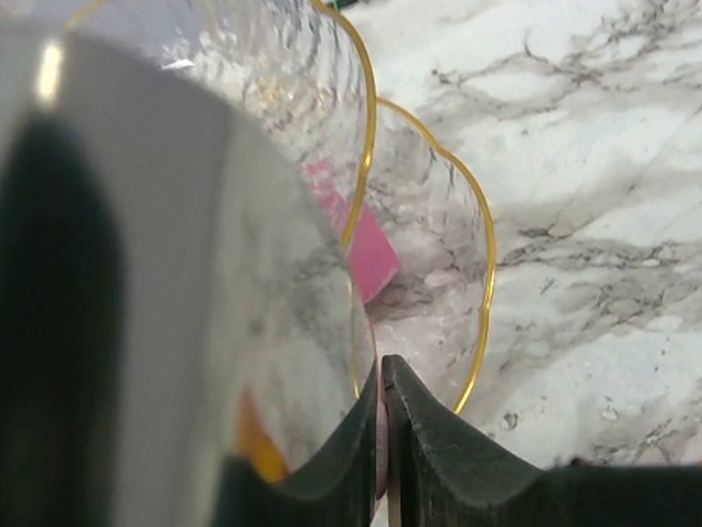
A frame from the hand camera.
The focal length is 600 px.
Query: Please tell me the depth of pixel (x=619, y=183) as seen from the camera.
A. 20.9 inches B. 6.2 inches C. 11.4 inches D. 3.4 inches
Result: C
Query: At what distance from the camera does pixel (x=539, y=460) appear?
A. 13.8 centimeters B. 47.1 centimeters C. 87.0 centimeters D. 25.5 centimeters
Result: D
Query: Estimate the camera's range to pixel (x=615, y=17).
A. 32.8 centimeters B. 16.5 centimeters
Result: A
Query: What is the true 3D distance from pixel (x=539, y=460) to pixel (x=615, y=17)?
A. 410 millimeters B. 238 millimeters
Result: B
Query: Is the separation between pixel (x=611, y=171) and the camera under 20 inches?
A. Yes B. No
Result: A
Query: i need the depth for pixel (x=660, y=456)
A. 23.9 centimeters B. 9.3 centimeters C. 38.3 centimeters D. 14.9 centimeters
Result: A
